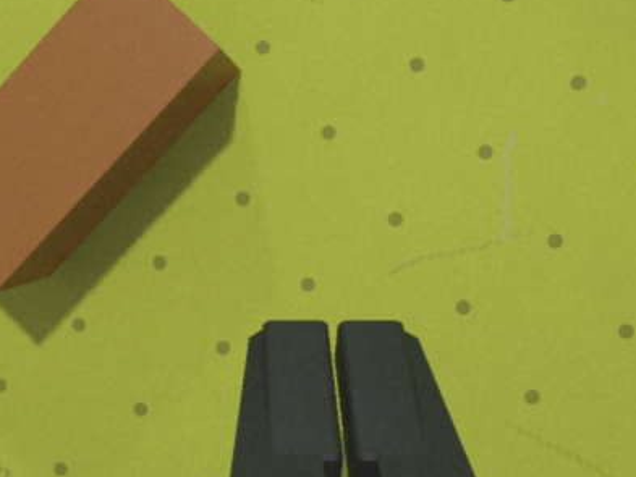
The block lies ahead of the gripper tips, along the gripper axis, by 39 millimetres.
The distance between the lens and pixel x=489, y=256 is 136 millimetres.
Taken left-right from the claw, the block is located 35 millimetres to the left.
